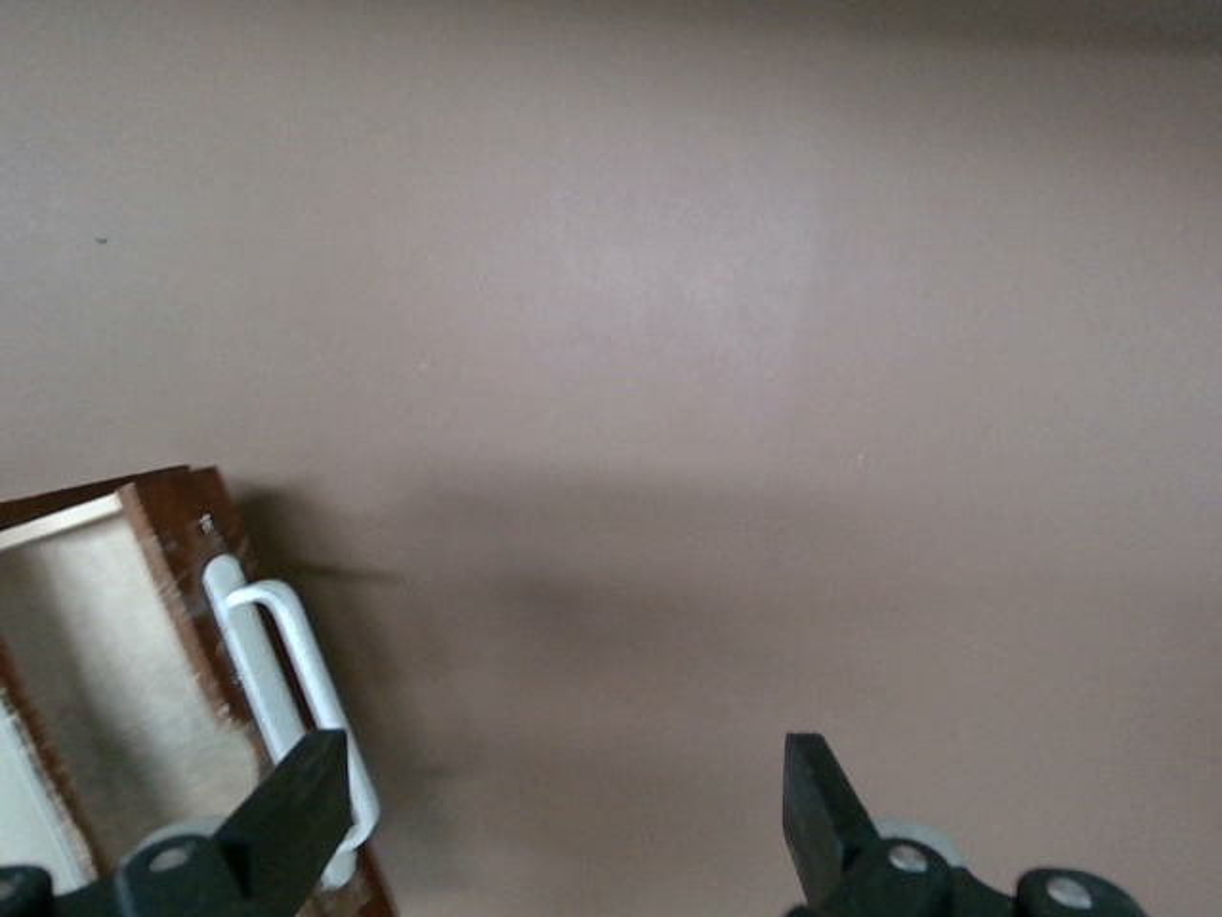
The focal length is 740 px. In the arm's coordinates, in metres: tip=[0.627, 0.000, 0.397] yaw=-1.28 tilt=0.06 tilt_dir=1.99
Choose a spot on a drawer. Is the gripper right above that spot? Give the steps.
Drawer: pixel (115, 660)
Spot straight below the gripper: (627, 446)
Gap right in the image ≈ -0.315 m
Gap up in the image ≈ -0.114 m
Image right, in the arm's axes = (cos(yaw), sin(yaw)) = (cos(-1.28), sin(-1.28)) = (0.287, -0.958)
Image up, in the arm's axes = (-sin(yaw), cos(yaw)) = (0.958, 0.287)
Move = gap right × image right + gap up × image up = -0.315 × (0.287, -0.958) + (-0.114) × (0.958, 0.287) = (-0.200, 0.269) m
New position = tip + move = (0.627, 0.000) + (-0.200, 0.269) = (0.427, 0.269) m
Length of the move = √((-0.200)² + 0.269²) = 0.335 m
Lined up (within 0.02 m)? 0.335 ≥ 0.02, so no
